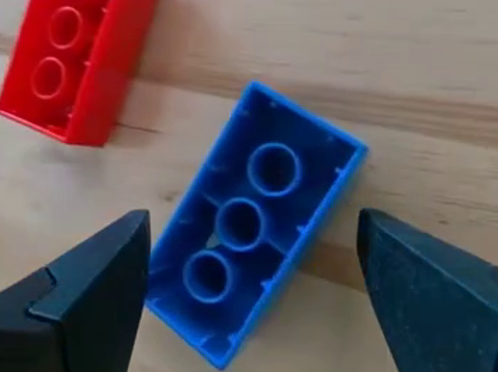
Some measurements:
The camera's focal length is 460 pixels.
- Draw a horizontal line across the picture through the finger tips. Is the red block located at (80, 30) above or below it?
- The red block located at (80, 30) appears above the finger tips in the picture.
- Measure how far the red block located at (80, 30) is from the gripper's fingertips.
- 7.7cm from the fingertips.
